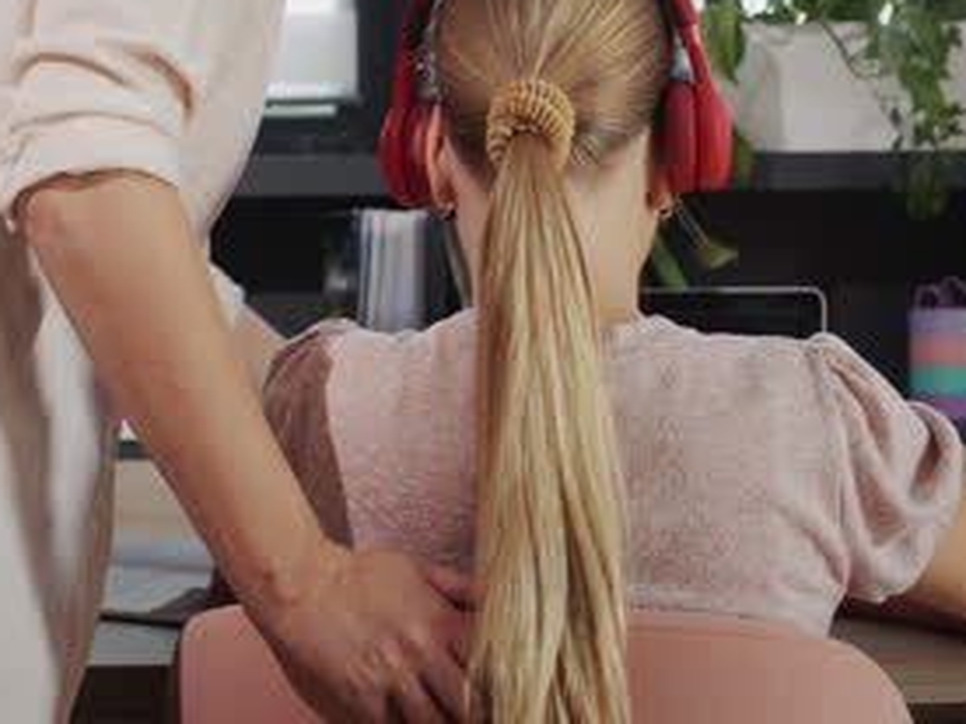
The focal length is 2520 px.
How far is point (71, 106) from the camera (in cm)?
119.9
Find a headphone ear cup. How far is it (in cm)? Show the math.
Position in the image: (708, 120)
Edge pixels: (694, 26), (719, 187)
Span in the image = sqrt((719 - 694)^2 + (187 - 26)^2) = 163 px
Actual span ≈ 9.4 cm
Distance = focal length * actual span / span in the image = 2520 * 9.4 / 163 = 145.3 cm
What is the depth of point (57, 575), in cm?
128.8
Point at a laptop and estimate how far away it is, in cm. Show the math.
Position in the image: (743, 309)
Edge pixels: (642, 306), (827, 313)
Span in the image = sqrt((827 - 642)^2 + (313 - 306)^2) = 185 px
Actual span ≈ 15.9 cm
Distance = focal length * actual span / span in the image = 2520 * 15.9 / 185 = 216.6 cm
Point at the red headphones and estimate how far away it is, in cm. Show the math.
Position in the image: (677, 106)
Edge pixels: (400, 57), (708, 68)
Span in the image = sqrt((708 - 400)^2 + (68 - 57)^2) = 308 px
Actual span ≈ 17.9 cm
Distance = focal length * actual span / span in the image = 2520 * 17.9 / 308 = 146.5 cm
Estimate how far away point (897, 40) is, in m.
2.211
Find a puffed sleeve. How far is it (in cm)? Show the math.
Position in the image: (887, 473)
Edge pixels: (845, 344), (908, 585)
Span in the image = sqrt((908 - 845)^2 + (585 - 344)^2) = 249 px
Actual span ≈ 14.1 cm
Distance = focal length * actual span / span in the image = 2520 * 14.1 / 249 = 142.7 cm
